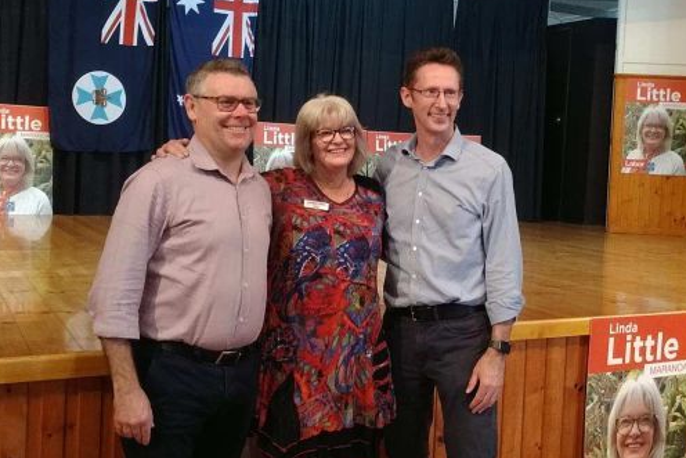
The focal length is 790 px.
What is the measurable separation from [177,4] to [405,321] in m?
5.73

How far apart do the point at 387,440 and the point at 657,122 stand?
5.88 m

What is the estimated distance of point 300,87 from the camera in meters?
7.80

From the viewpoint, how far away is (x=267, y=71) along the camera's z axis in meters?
7.61

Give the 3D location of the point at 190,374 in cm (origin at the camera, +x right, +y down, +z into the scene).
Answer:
(-31, 30, 164)

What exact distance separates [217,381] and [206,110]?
0.57m

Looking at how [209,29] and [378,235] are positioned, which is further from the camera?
[209,29]

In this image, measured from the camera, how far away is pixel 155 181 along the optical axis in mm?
1595

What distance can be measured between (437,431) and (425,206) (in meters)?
0.89

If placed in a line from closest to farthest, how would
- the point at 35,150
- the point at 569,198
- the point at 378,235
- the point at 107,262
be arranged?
1. the point at 107,262
2. the point at 378,235
3. the point at 35,150
4. the point at 569,198

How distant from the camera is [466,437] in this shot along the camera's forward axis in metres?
1.94

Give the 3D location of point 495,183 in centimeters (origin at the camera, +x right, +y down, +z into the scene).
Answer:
(37, -11, 191)

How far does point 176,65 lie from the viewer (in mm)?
7108

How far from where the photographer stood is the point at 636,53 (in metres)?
7.07

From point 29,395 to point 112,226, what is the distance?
2.10 feet

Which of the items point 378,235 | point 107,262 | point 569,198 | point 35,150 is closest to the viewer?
point 107,262

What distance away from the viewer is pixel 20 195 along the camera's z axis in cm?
669

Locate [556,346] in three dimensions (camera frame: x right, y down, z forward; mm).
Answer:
(734, 403, 2694)

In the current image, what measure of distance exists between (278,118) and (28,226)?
8.82 feet

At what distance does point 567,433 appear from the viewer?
2746 mm

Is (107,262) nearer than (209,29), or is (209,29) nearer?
(107,262)

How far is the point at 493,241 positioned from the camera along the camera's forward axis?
1920 mm

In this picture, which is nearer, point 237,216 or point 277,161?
point 237,216
